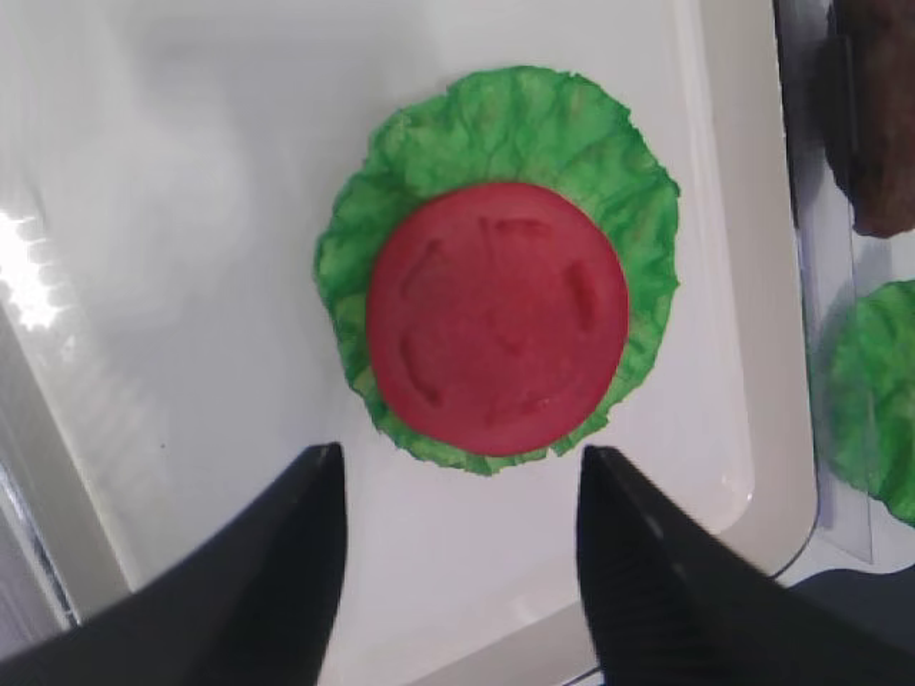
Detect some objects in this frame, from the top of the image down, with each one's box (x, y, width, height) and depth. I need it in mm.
white tray: [0, 0, 815, 686], 192 mm
brown meat patty: [836, 0, 79, 237], 202 mm
green lettuce leaf: [315, 67, 364, 409], 208 mm
red tomato slice: [367, 183, 262, 273], 197 mm
green lettuce leaf: [829, 282, 86, 243], 286 mm

